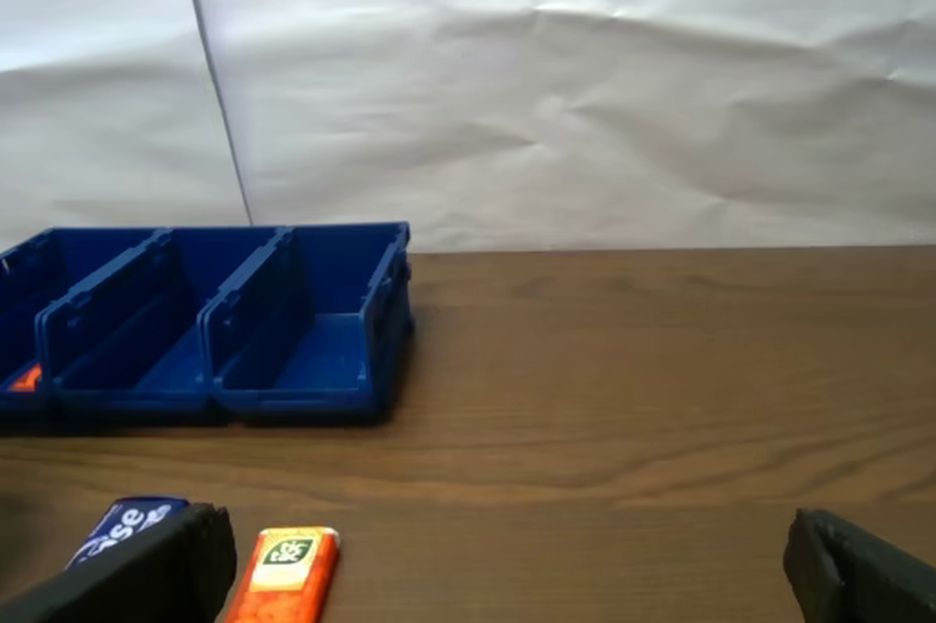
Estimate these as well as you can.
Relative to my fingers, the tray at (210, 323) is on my left.
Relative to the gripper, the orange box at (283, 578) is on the left.
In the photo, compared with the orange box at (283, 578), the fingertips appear higher.
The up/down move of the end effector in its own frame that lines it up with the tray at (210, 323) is 9.0 cm down.
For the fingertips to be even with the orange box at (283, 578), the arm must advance 10.4 cm.
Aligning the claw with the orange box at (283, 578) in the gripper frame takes 10.6 cm left and 14.9 cm down.
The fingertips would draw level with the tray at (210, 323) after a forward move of 23.3 cm.
